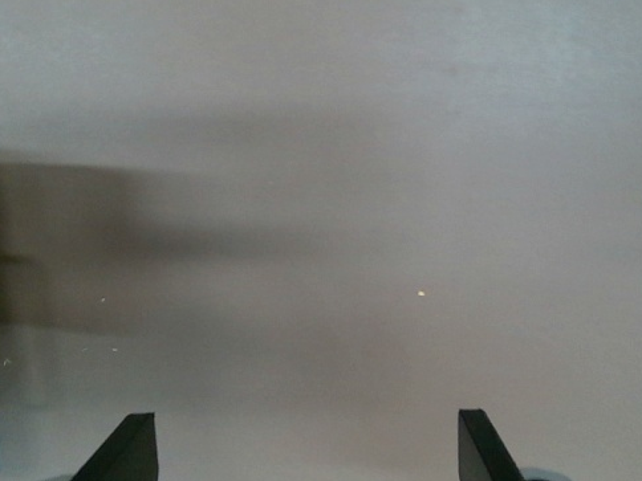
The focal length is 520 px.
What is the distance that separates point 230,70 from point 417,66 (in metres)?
0.159

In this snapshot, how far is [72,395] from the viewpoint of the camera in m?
0.555

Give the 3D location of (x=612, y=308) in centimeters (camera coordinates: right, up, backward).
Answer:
(27.0, -6.3, -46.3)

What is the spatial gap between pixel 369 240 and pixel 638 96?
0.840ft

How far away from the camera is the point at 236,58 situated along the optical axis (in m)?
0.437

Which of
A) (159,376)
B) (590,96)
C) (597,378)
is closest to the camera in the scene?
(590,96)

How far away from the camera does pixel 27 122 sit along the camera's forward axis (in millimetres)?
472

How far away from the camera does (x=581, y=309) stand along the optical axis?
18.38 inches

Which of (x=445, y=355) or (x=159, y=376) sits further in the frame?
(x=159, y=376)

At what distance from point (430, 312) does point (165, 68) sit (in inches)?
12.77

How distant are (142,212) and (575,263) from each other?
40.1 centimetres

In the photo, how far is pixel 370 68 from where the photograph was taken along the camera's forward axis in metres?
0.427

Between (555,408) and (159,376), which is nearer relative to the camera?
(555,408)

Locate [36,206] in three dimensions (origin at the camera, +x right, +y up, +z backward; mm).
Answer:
(-270, 33, -495)

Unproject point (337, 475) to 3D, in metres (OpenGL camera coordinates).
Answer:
(0.018, -0.251, -0.549)

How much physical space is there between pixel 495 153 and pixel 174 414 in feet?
1.361

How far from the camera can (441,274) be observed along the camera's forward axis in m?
0.472

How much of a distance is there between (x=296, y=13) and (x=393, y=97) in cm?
10.5

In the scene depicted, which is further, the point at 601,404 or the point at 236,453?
the point at 236,453

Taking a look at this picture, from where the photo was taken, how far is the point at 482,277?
0.469m

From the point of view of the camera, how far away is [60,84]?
1.505 feet

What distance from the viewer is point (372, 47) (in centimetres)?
42.2

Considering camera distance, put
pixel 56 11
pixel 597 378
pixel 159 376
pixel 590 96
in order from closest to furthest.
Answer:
1. pixel 590 96
2. pixel 56 11
3. pixel 597 378
4. pixel 159 376
